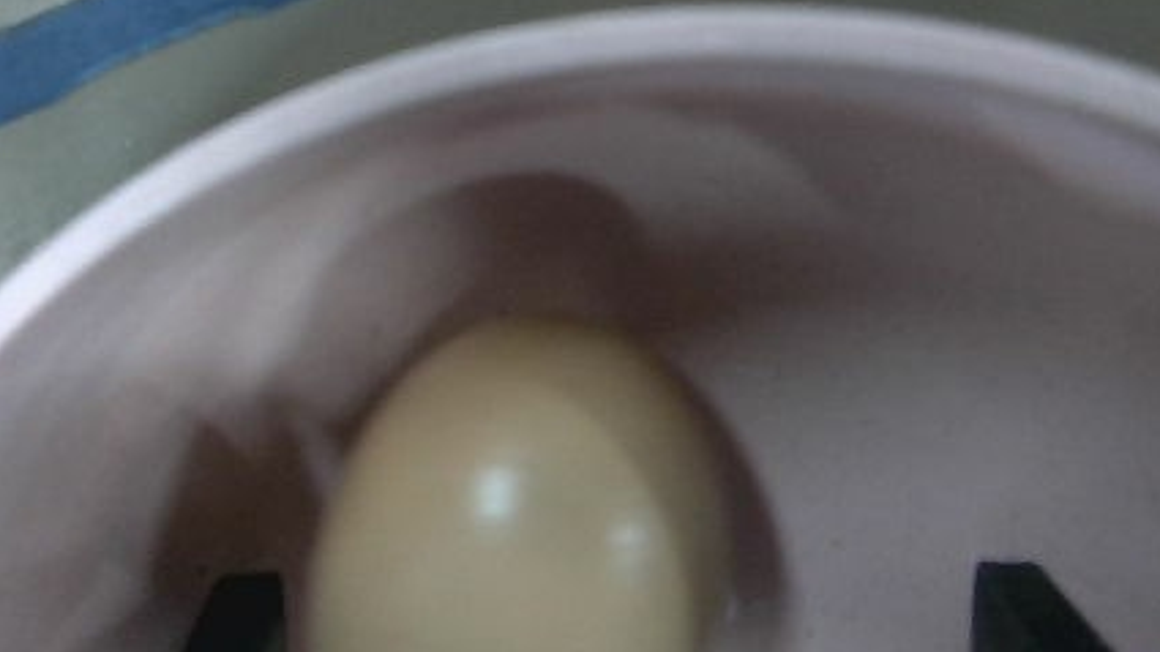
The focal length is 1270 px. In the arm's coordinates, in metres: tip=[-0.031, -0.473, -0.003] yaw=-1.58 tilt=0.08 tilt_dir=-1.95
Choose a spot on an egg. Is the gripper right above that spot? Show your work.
Egg: pixel (506, 571)
Spot straight below the gripper: (624, 616)
Gap right in the picture: about -0.015 m
Gap up in the picture: about 0.013 m
Picture right, in the arm's axes = (cos(yaw), sin(yaw)) = (cos(-1.58), sin(-1.58)) = (-0.009, -1.000)
Picture up, in the arm's axes = (-sin(yaw), cos(yaw)) = (1.000, -0.009)
Move = gap right * picture right + gap up * picture up = -0.015 * (-0.009, -1.000) + 0.013 * (1.000, -0.009) = (0.013, 0.015) m
Goal = tip + move = (-0.031, -0.473) + (0.013, 0.015) = (-0.018, -0.458) m
Distance to move = sqrt(0.013^2 + 0.015^2) = 0.01985 m
Lined up (within 0.02 m)? 0.01985 < 0.02, so yes
